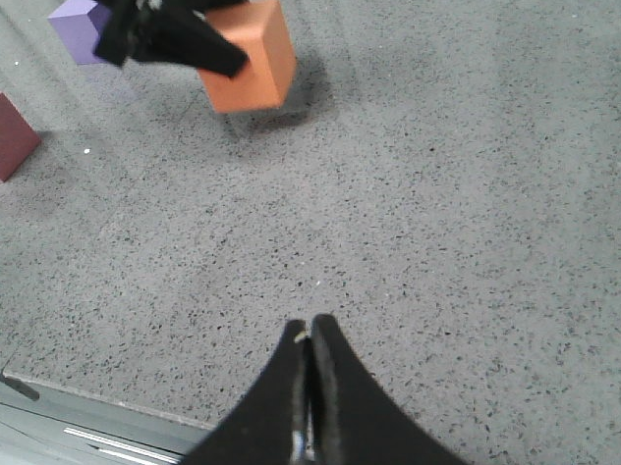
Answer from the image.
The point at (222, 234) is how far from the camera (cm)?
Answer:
Estimated at 34.0cm.
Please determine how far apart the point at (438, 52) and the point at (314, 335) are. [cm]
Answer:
Straight line: 38.3cm.
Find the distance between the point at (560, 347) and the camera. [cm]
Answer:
23.6cm, roughly.
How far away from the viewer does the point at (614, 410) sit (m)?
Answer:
Close to 0.214m.
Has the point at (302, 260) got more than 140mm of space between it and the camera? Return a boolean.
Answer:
True
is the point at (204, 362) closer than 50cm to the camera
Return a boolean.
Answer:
True
